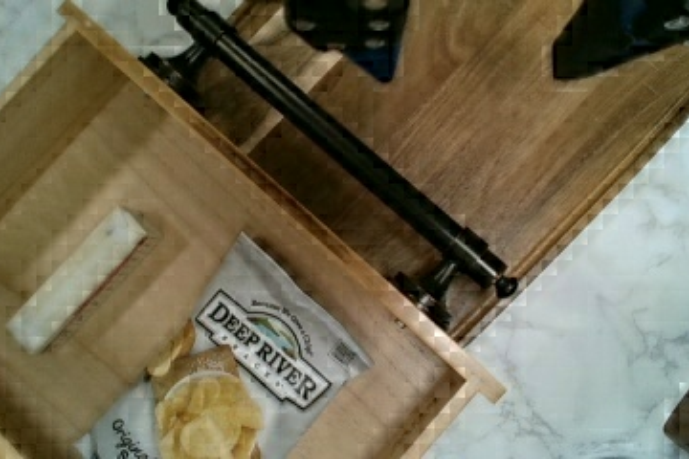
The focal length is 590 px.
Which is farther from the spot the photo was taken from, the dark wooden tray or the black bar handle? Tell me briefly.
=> It would be the dark wooden tray.
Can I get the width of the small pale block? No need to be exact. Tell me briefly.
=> I'd estimate 3 centimetres.
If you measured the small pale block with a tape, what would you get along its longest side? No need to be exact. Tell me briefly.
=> Somewhere around 11 centimetres.
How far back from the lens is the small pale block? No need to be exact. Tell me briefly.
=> About 41 centimetres.
